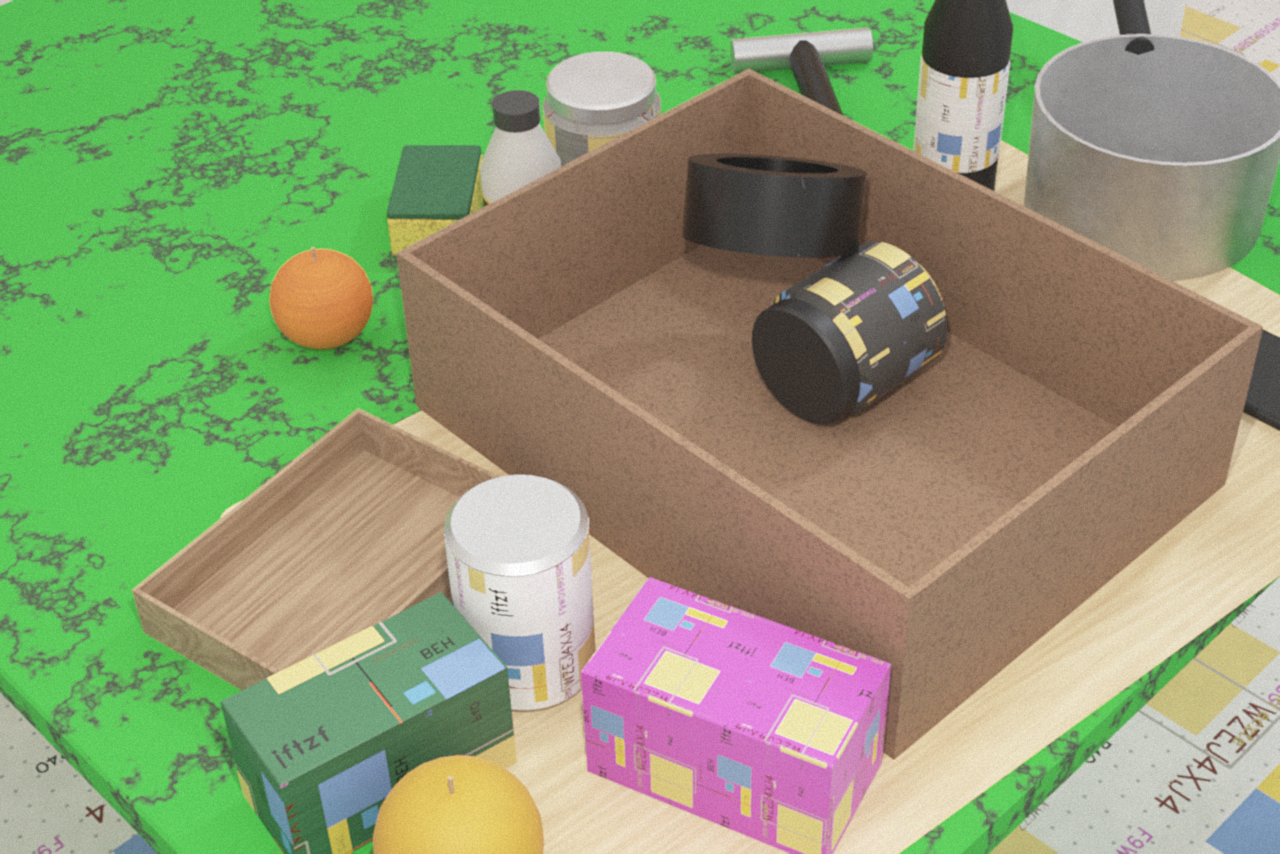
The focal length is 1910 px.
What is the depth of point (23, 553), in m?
1.12
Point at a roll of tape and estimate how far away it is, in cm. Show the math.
Pixel: (773, 205)
Edge pixels: (685, 198), (862, 213)
Apparent size = √((862 − 685)² + (213 − 198)²) = 178 px
True size ≈ 10.7 cm
Depth = focal length × true size ÷ apparent size = 1910 × 10.7 ÷ 178 = 114.8 cm
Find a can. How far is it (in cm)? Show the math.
Pixel: (525, 582)
Edge pixels: (513, 475), (526, 710)
Apparent size = √((526 − 513)² + (710 − 475)²) = 235 px
True size ≈ 12.7 cm
Depth = focal length × true size ÷ apparent size = 1910 × 12.7 ÷ 235 = 103.2 cm
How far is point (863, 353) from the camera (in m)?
1.14
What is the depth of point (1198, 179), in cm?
123.9
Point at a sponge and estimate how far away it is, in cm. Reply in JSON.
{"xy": [432, 191], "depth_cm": 133.2}
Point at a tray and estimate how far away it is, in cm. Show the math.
Pixel: (312, 554)
Edge pixels: (204, 667), (464, 459)
Apparent size = √((464 − 204)² + (667 − 459)²) = 333 px
True size ≈ 19.4 cm
Depth = focal length × true size ÷ apparent size = 1910 × 19.4 ÷ 333 = 111.3 cm
